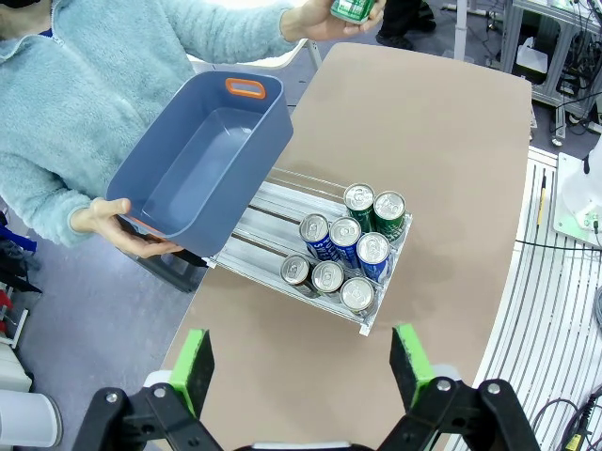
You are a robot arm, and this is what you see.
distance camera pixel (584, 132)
Roughly 149.0cm from the viewpoint.

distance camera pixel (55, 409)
Roughly 156.6cm from the viewpoint.

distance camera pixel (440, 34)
Roughly 206.8cm from the viewpoint.

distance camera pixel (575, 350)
Roughly 56.6cm from the viewpoint.

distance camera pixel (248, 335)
Roughly 65.4cm from the viewpoint.

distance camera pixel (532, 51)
Roughly 147.4cm from the viewpoint.

